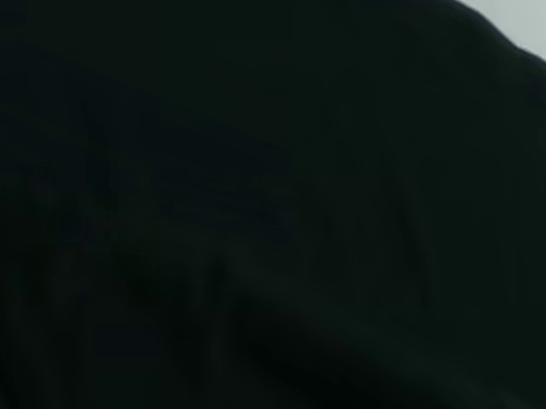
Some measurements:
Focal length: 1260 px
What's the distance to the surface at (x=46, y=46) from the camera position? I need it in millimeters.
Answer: 348
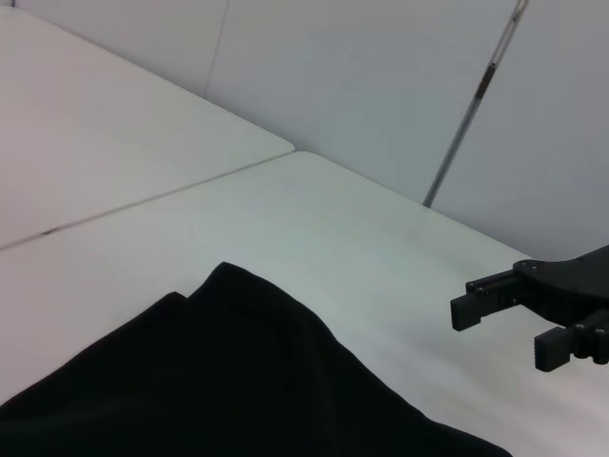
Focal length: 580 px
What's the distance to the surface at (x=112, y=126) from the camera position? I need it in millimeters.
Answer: 675
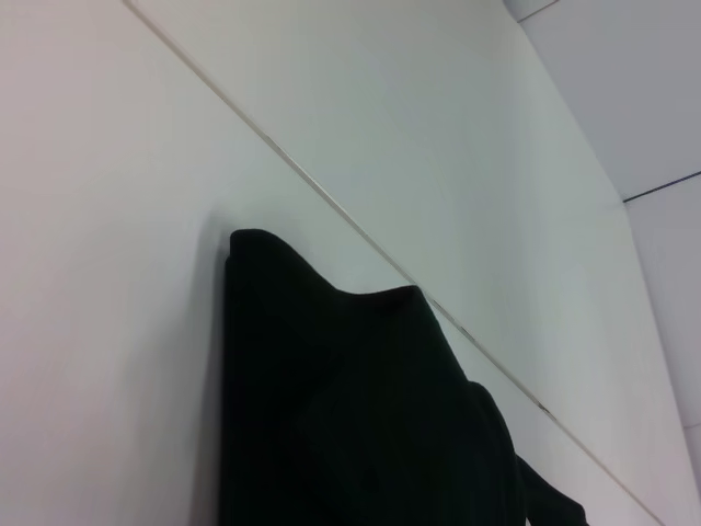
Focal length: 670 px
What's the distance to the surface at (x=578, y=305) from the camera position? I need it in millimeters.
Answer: 638
